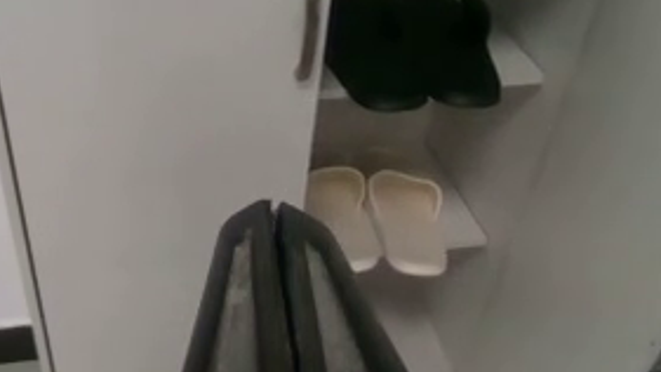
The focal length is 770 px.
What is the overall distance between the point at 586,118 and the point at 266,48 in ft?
1.10

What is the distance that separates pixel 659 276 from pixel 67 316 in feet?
1.84

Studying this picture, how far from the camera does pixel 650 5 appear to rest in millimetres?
703

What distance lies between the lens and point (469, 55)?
822mm

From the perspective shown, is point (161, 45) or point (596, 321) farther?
point (596, 321)

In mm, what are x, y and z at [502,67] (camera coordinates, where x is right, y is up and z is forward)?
(174, 122, 853)

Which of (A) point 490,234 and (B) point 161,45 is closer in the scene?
(B) point 161,45

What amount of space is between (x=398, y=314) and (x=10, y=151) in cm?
69.2

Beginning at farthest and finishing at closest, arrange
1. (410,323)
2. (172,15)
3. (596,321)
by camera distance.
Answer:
(410,323) → (596,321) → (172,15)

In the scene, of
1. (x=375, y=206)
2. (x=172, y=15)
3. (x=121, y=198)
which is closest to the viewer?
(x=172, y=15)

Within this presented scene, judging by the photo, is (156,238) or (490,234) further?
(490,234)

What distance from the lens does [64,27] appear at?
1.859 ft

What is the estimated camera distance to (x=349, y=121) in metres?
1.07

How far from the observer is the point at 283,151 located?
27.98 inches

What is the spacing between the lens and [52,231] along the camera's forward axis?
26.72 inches

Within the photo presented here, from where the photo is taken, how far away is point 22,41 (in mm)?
562

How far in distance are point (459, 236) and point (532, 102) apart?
0.634 feet

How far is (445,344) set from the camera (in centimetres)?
111.9

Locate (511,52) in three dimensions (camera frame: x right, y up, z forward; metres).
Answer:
(0.186, 0.138, 0.865)

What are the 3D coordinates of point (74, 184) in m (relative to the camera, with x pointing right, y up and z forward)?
(-0.227, 0.002, 0.656)

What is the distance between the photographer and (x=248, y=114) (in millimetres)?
672

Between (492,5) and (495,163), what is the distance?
0.18 meters

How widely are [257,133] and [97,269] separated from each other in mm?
209
